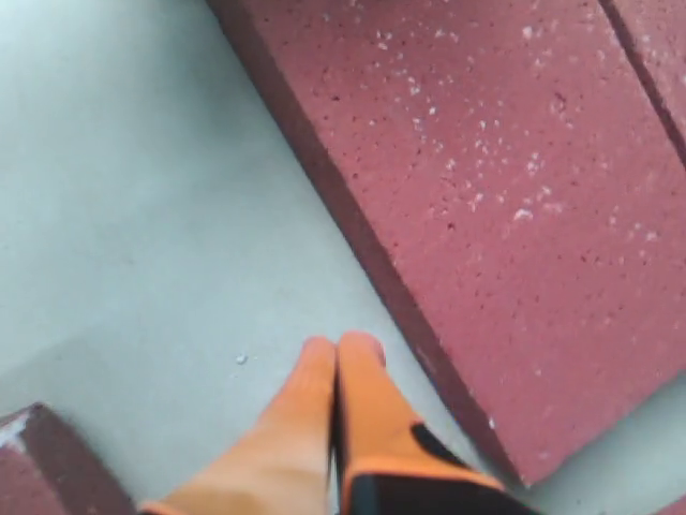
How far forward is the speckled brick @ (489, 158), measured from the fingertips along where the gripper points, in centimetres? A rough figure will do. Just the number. 8
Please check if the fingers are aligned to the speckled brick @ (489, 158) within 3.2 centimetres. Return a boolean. False
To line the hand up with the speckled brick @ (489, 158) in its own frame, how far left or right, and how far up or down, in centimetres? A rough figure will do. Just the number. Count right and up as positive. (5, 3)
